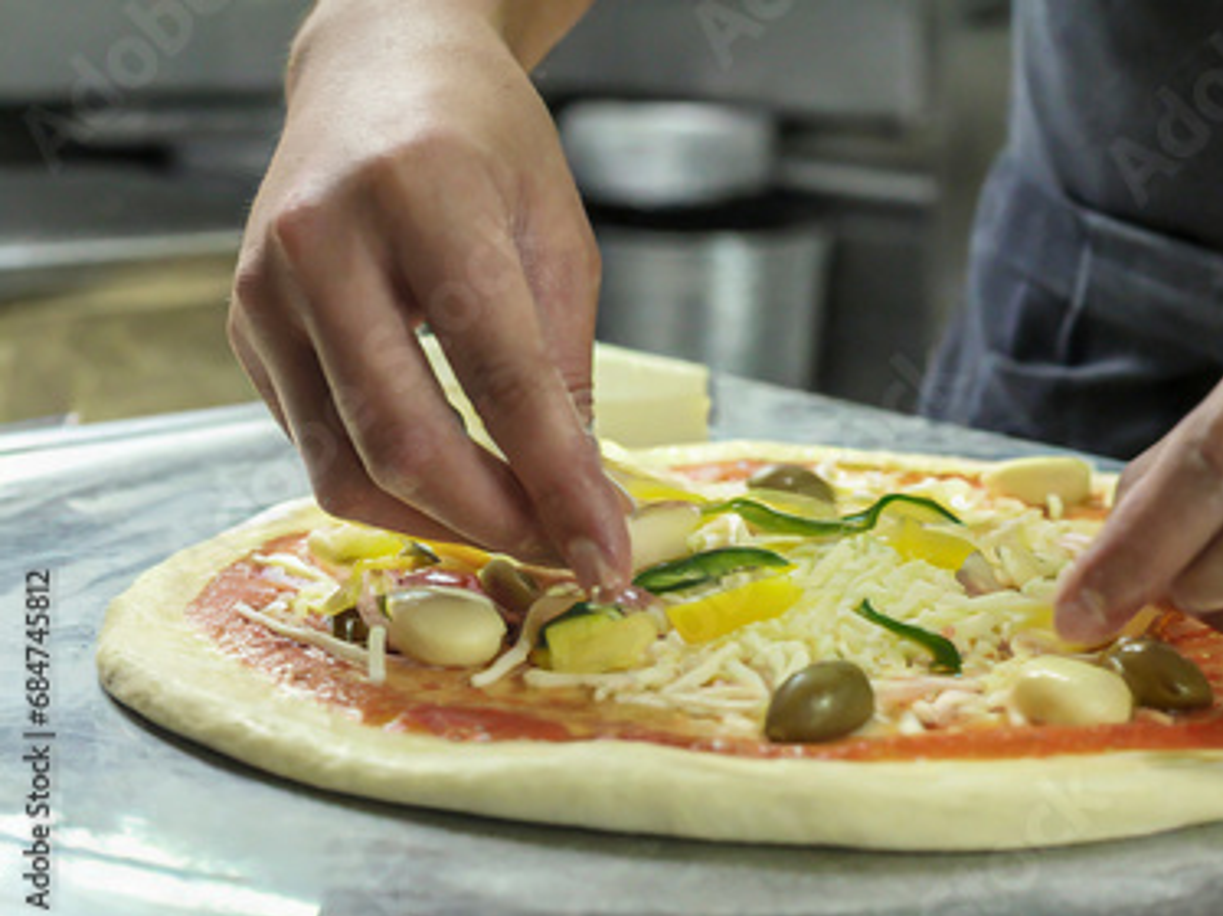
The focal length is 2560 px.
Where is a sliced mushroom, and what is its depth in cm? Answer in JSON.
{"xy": [1070, 691], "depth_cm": 57.6}
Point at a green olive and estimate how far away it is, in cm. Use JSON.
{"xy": [1159, 675], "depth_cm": 58.7}
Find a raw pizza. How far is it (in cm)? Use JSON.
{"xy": [776, 669], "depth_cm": 59.4}
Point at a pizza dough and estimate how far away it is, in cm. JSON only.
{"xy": [737, 780], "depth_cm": 54.3}
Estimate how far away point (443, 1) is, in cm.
63.7
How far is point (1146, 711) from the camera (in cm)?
58.8
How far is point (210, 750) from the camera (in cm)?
58.5
